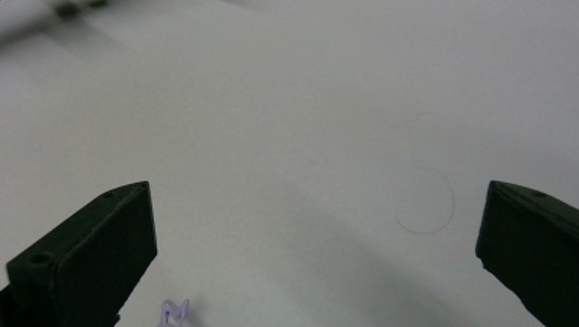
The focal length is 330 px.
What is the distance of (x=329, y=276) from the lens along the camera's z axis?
148 millimetres

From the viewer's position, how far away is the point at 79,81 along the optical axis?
0.957 ft

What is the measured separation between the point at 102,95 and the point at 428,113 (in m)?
0.25

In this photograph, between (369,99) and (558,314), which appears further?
(369,99)

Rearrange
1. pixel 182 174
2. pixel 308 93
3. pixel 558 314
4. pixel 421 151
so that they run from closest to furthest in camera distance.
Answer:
pixel 558 314 < pixel 421 151 < pixel 182 174 < pixel 308 93

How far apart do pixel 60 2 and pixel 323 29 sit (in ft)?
1.23

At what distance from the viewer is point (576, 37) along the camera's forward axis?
0.21 metres

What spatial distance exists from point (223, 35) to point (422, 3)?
167 mm

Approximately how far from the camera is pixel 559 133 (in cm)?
17.1

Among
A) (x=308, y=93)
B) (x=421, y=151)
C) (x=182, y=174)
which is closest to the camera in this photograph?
(x=421, y=151)

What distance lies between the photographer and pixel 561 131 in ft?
0.56

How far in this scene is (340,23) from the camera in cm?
26.9

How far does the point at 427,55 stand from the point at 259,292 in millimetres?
187

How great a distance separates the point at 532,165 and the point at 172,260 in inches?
7.27

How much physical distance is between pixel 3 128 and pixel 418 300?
330 mm

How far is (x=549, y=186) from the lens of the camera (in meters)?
0.15

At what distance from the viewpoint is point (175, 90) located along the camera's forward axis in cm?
25.5

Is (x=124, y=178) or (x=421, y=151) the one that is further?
(x=124, y=178)

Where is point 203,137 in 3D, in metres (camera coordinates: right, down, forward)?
(-0.057, -0.017, 0.217)

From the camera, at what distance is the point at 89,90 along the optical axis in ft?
0.92

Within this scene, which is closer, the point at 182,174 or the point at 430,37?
the point at 182,174

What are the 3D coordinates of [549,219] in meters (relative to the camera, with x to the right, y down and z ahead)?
(0.055, 0.012, 0.070)

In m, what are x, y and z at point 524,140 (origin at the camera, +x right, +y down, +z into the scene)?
(0.121, -0.012, 0.172)
